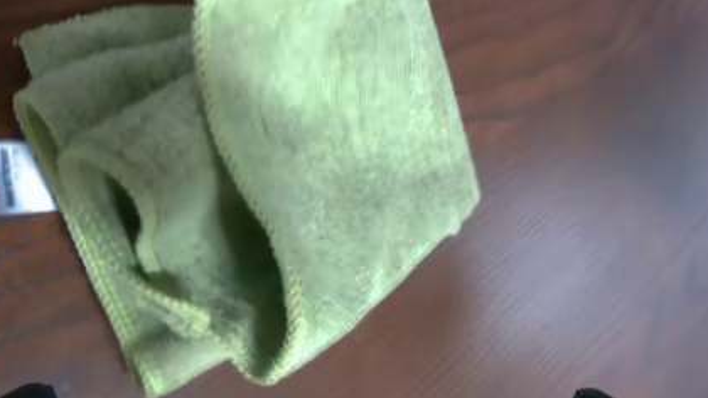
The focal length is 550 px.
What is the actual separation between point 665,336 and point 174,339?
40.3 cm

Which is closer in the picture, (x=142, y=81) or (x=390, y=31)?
(x=142, y=81)

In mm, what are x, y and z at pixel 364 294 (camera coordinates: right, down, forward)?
(3, 30, 175)

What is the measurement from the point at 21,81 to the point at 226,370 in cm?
11.8

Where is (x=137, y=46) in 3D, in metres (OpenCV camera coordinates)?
(-0.071, -0.050, 0.174)

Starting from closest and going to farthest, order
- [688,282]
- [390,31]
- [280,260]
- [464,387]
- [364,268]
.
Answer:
[280,260]
[364,268]
[390,31]
[464,387]
[688,282]

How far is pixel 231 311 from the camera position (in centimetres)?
15.9

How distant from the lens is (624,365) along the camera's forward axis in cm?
39.0

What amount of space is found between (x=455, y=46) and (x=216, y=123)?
0.187 meters

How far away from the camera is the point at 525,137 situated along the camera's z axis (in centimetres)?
33.2

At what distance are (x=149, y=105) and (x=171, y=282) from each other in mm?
49

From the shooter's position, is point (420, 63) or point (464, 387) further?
point (464, 387)

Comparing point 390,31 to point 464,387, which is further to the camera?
point 464,387

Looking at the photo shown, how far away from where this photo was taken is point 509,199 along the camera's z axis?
1.041 ft

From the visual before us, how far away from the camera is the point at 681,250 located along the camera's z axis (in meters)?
0.467

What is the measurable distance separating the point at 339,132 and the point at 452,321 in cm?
13.3

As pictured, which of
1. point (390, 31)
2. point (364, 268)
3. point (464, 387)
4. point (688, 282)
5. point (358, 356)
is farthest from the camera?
point (688, 282)

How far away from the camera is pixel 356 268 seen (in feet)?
0.573

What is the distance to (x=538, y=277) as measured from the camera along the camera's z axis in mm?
330

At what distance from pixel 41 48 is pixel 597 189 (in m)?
0.344

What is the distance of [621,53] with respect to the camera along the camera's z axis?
42.1 cm

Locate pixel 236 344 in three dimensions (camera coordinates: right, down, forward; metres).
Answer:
(-0.034, 0.042, 0.152)

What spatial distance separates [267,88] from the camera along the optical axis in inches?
6.49
